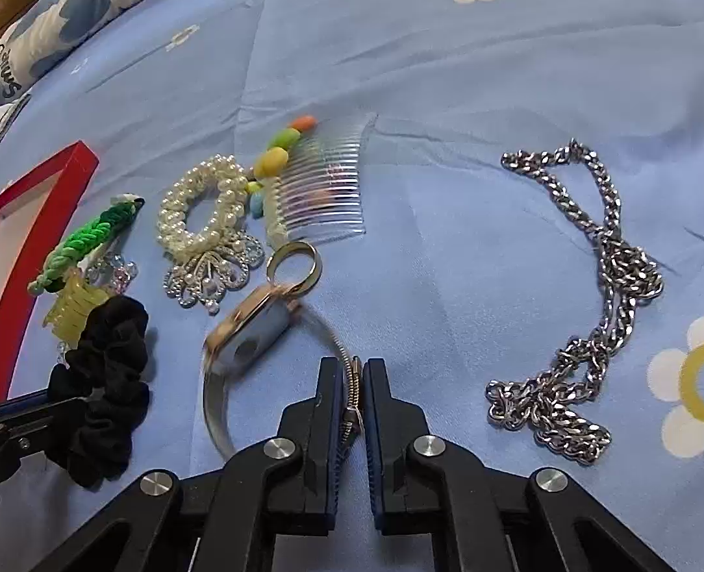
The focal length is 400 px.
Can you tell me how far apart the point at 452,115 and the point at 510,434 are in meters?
0.144

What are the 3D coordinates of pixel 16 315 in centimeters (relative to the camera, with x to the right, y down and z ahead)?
(-22.9, 2.4, 20.2)

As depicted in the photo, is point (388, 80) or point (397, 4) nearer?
point (388, 80)

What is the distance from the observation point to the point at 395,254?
0.488 ft

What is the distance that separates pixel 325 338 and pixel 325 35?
23.3 cm

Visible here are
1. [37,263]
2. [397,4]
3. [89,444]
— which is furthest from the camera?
[397,4]

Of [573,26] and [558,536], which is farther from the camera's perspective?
[573,26]

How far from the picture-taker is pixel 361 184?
0.171 meters

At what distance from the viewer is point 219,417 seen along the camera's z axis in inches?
5.36

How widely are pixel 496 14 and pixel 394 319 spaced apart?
0.730 feet

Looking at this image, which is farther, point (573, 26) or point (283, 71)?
point (283, 71)

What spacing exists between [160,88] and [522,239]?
1.122 ft

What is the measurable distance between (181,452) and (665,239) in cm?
19.6

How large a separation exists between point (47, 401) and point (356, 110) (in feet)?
0.702

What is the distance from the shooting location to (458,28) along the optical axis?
0.213 meters

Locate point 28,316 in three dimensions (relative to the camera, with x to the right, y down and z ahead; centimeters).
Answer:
(-22.7, 2.5, 21.3)

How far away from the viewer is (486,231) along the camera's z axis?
0.464 ft

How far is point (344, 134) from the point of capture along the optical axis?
0.626 ft

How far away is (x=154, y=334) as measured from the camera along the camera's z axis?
16.8cm

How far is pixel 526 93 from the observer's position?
16.9 cm

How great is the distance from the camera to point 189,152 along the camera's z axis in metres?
0.234

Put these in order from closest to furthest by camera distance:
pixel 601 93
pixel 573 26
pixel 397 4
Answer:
1. pixel 601 93
2. pixel 573 26
3. pixel 397 4

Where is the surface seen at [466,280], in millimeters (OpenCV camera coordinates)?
(40, -2, 135)
